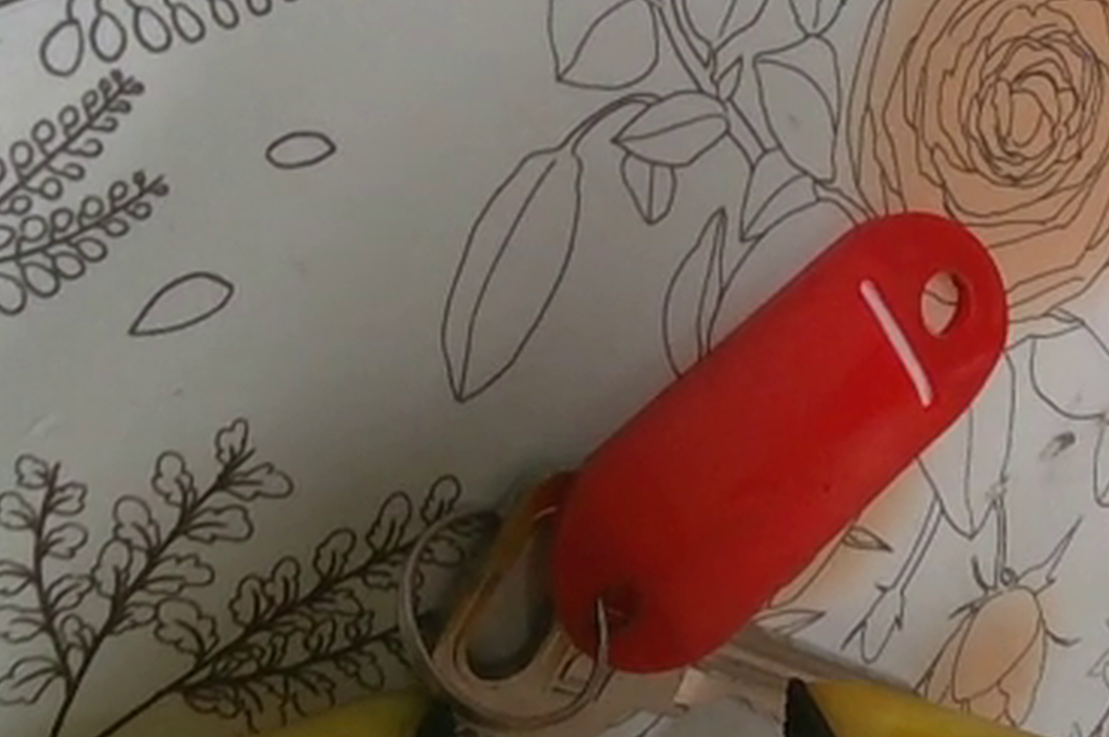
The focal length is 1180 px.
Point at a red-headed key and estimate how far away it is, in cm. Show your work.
Pixel: (741, 472)
Endpoints: (569, 631), (985, 248)
Span in the image = √((985 - 569)² + (631 - 248)²) = 565 px
Actual span ≈ 4.9 cm
Distance from the camera = focal length × actual span / span in the image = 1180 × 4.9 / 565 = 10.2 cm
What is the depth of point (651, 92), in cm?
9.0
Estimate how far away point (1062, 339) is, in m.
0.114
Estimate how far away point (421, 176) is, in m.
0.084
